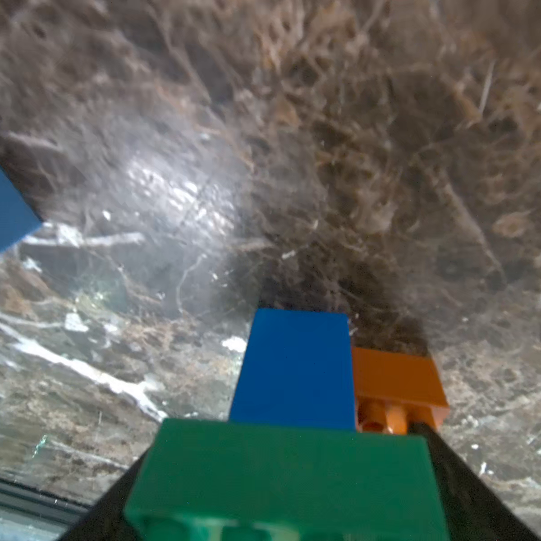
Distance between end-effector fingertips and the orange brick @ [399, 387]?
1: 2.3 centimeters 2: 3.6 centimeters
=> 2: 3.6 centimeters
